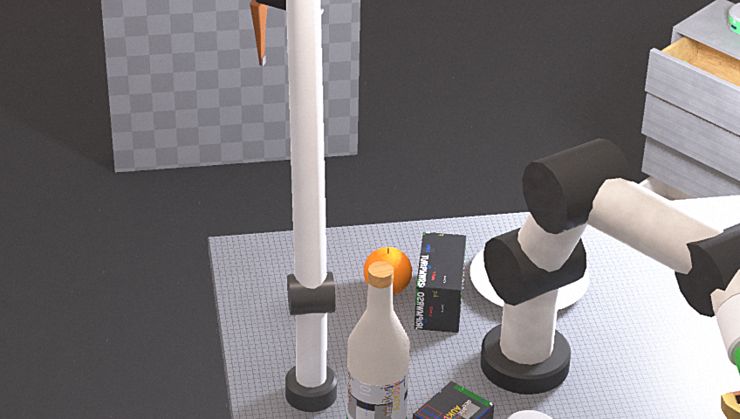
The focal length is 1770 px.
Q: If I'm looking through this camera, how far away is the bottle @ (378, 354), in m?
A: 2.13 m
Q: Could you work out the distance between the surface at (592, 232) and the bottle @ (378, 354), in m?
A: 0.64 m
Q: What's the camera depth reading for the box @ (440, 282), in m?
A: 2.43 m
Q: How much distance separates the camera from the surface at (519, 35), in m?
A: 4.48 m
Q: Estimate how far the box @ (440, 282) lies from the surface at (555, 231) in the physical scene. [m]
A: 0.33 m
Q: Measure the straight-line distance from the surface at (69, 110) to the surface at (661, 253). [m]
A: 2.33 m
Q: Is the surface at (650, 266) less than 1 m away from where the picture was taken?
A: no
